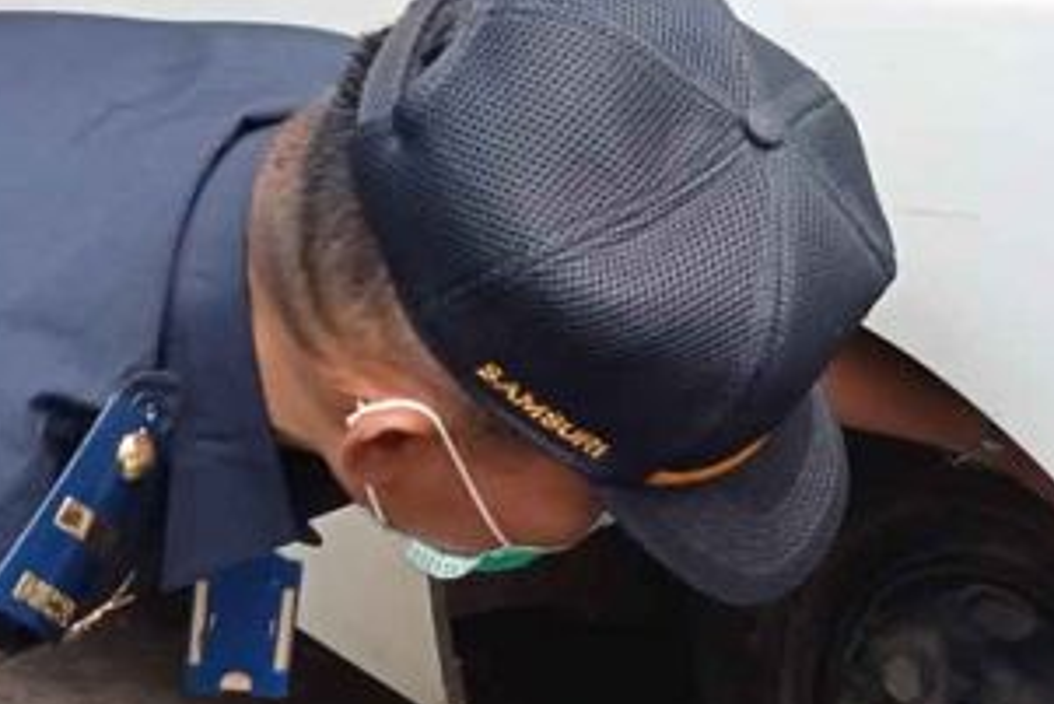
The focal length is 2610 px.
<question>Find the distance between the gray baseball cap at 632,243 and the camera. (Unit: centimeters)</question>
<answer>89.7 centimeters</answer>
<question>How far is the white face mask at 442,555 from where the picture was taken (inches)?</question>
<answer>42.5 inches</answer>
